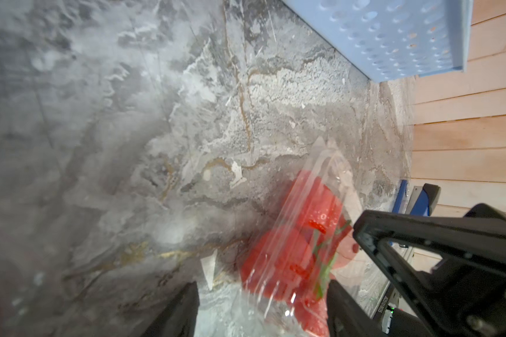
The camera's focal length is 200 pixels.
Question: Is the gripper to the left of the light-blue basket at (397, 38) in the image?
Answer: yes

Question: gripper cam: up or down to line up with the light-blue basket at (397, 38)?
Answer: up

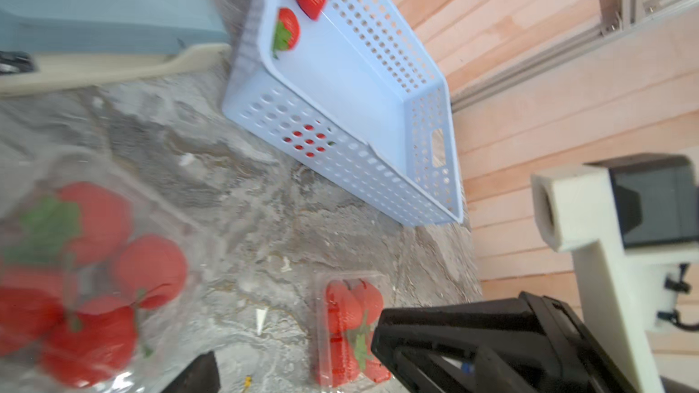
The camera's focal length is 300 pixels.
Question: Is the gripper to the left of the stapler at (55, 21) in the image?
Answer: no

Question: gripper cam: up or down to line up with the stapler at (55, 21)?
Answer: up

